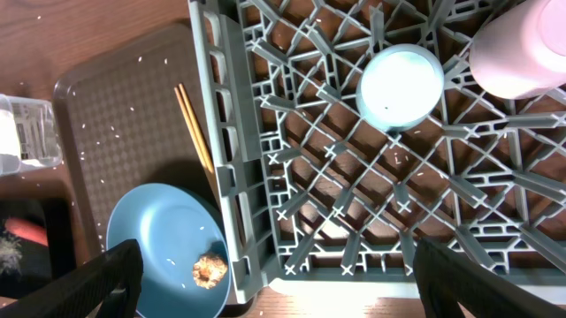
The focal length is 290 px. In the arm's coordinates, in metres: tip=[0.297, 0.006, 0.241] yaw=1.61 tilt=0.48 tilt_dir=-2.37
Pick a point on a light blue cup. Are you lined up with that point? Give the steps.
Light blue cup: at (400, 88)
Going straight down, the gripper lands at: (353, 172)
Gap right in the picture ≈ 0.042 m
Gap up in the picture ≈ 0.076 m
Picture right, in the arm's axes = (cos(yaw), sin(yaw)) = (cos(1.61), sin(1.61)) = (-0.039, 0.999)
Picture up, in the arm's axes = (-sin(yaw), cos(yaw)) = (-0.999, -0.039)
Move = gap right * picture right + gap up * picture up = 0.042 * (-0.039, 0.999) + 0.076 * (-0.999, -0.039) = (-0.078, 0.039) m
Goal = tip + move = (0.297, 0.006) + (-0.078, 0.039) = (0.219, 0.045) m
Distance to move = sqrt((-0.078)^2 + 0.039^2) = 0.087 m
Lined up (within 0.02 m)? 0.087 >= 0.02, so no
